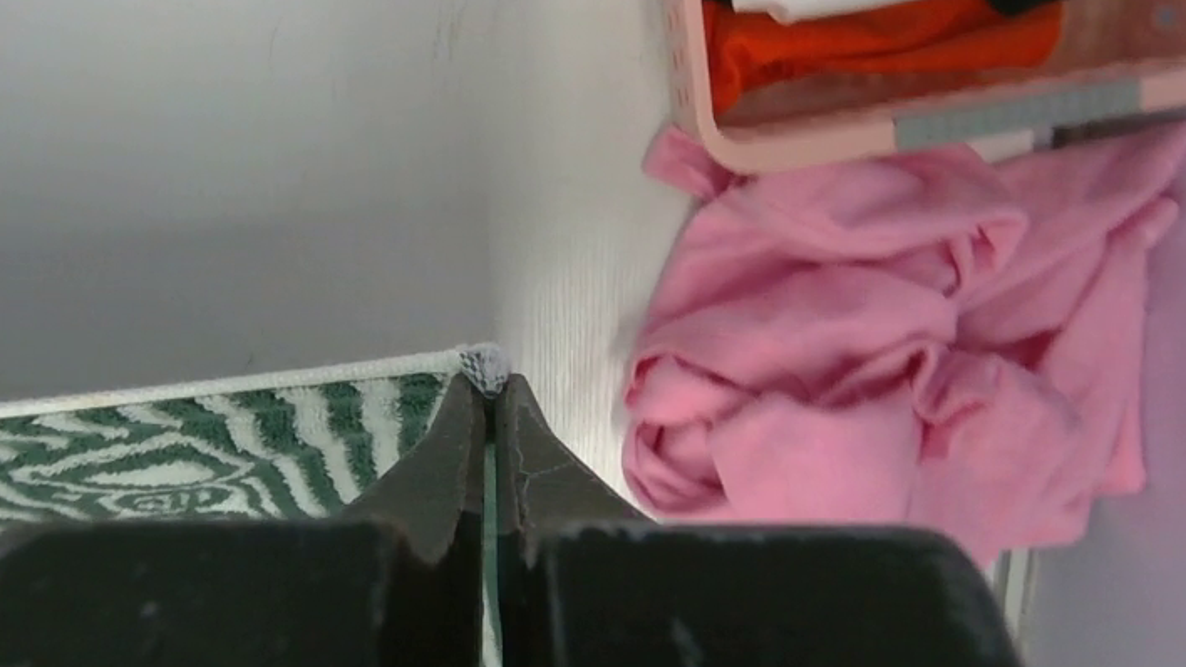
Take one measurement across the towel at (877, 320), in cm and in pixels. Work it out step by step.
Physical size ≈ 21.4 cm
Edge pixels: (654, 297), (1142, 349)
Apparent size = √((1142 - 654)² + (349 - 297)²) = 491 px
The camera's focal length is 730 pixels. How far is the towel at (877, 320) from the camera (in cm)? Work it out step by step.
Distance from the camera = focal length · physical size / apparent size = 730 · 21.4 / 491 = 31.8 cm
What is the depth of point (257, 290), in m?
0.34
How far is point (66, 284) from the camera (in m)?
0.34
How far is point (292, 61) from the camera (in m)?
0.32
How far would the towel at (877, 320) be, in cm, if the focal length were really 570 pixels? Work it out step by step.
Distance from the camera = focal length · physical size / apparent size = 570 · 21.4 / 491 = 24.8 cm
